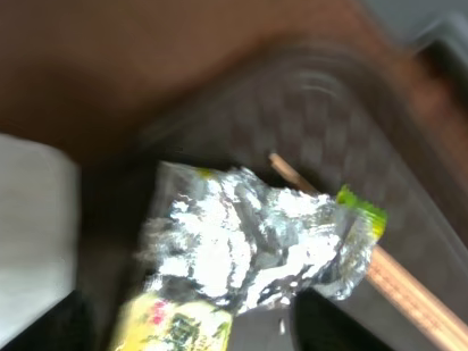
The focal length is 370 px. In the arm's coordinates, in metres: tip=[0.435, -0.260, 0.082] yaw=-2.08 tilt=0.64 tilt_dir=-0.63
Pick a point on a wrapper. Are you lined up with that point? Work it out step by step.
Wrapper: pixel (248, 242)
Spot straight below the gripper: (179, 285)
Offset right in the image ≈ 0.030 m
Offset up in the image ≈ 0.017 m
Image right, in the arm's axes = (cos(yaw), sin(yaw)) = (cos(-2.08), sin(-2.08)) = (-0.487, -0.873)
Image up, in the arm's axes = (-sin(yaw), cos(yaw)) = (0.873, -0.487)
Move = offset right × image right + offset up × image up = 0.030 × (-0.487, -0.873) + 0.017 × (0.873, -0.487) = (0.000, -0.034) m
Goal = tip + move = (0.435, -0.260) + (0.000, -0.034) = (0.435, -0.294) m
Distance to move = √(0.000² + (-0.034)²) = 0.034 m
Lined up (within 0.02 m)? 0.034 ≥ 0.02, so no
